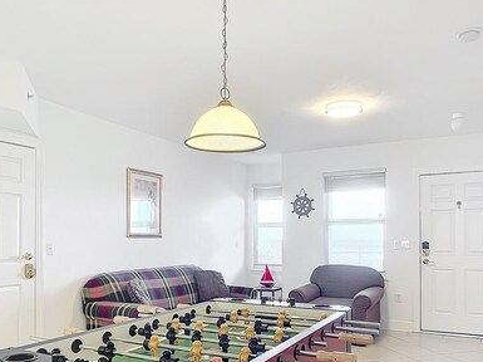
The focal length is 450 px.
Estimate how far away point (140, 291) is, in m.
4.25
